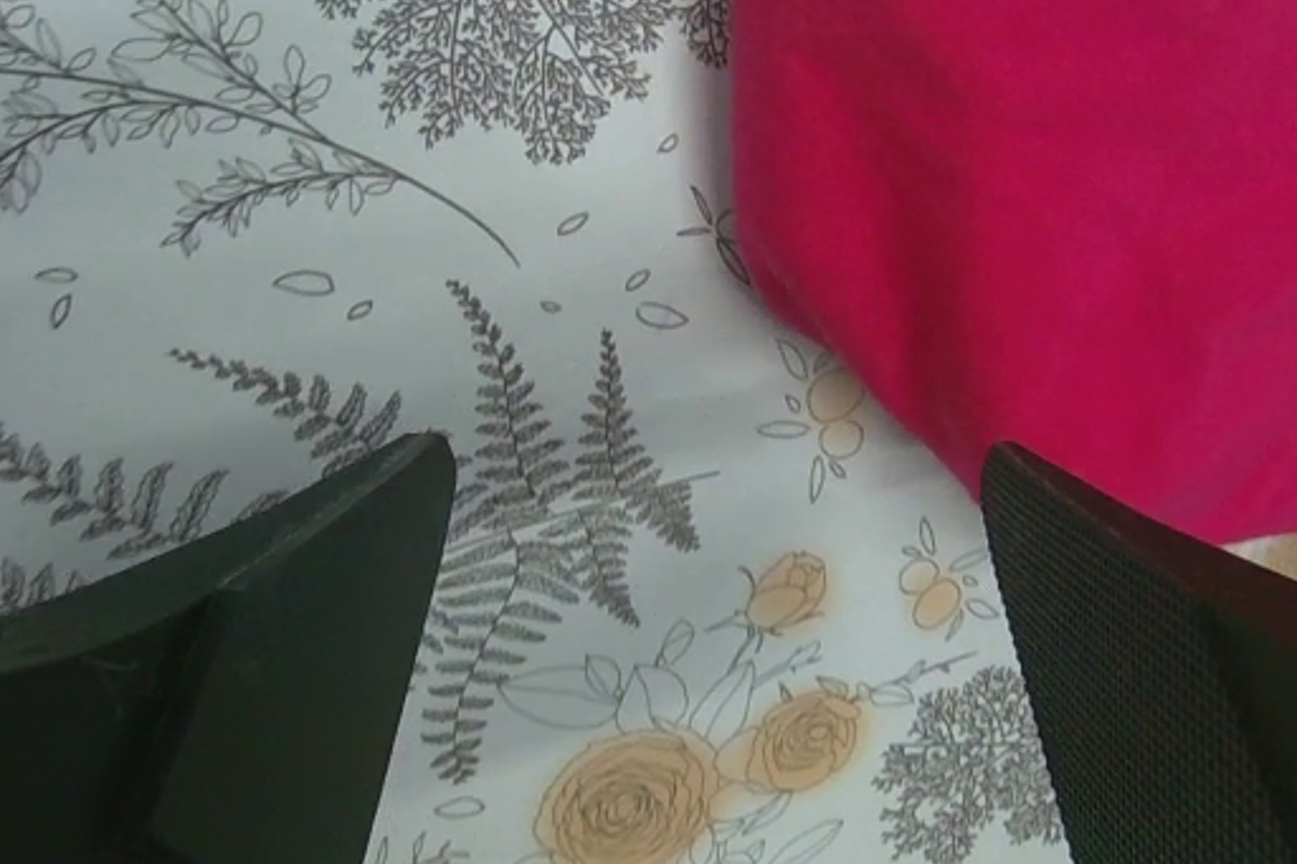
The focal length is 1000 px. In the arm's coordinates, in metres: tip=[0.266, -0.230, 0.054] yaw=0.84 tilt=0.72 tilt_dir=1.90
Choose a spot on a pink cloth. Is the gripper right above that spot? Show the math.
Pink cloth: at (1138, 54)
Going straight down, the gripper lands at: (634, 392)
Error right in the image ≈ 0.063 m
Error up in the image ≈ 0.060 m
Image right, in the arm's axes = (cos(yaw), sin(yaw)) = (cos(0.84), sin(0.84)) = (0.667, 0.745)
Image up, in the arm's axes = (-sin(yaw), cos(yaw)) = (-0.745, 0.667)
Move = error right × image right + error up × image up = 0.063 × (0.667, 0.745) + 0.060 × (-0.745, 0.667) = (-0.003, 0.087) m
Goal = tip + move = (0.266, -0.230) + (-0.003, 0.087) = (0.263, -0.143) m
Distance to move = √((-0.003)² + 0.087²) = 0.087 m
Lined up (within 0.02 m)? 0.087 ≥ 0.02, so no
